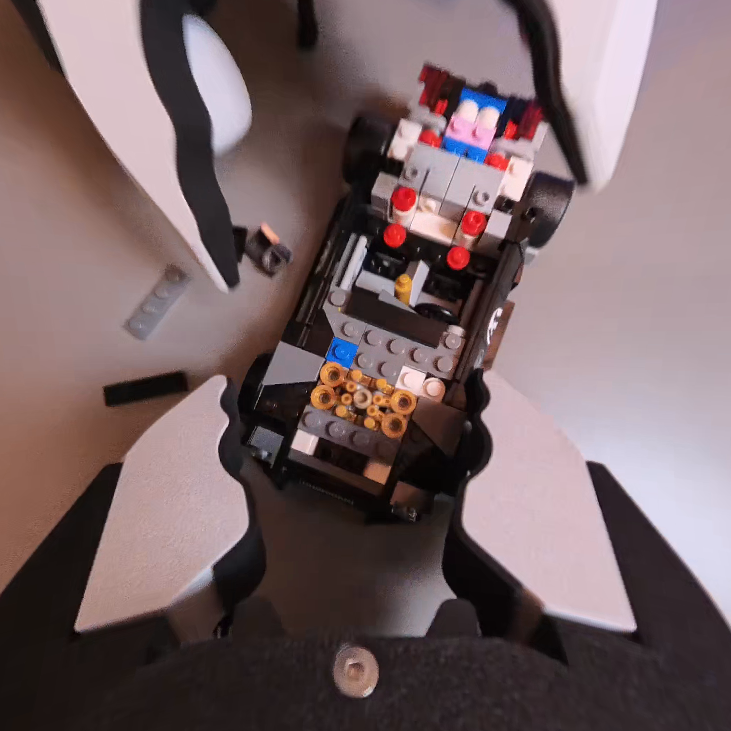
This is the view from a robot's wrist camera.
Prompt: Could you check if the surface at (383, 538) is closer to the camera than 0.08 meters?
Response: No.

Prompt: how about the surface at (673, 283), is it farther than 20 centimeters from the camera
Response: No.

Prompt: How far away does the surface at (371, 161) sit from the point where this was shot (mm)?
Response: 140

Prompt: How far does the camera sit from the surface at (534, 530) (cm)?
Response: 7.1

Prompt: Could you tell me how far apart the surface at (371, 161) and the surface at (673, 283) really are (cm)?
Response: 12.3

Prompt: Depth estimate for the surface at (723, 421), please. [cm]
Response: 14.6

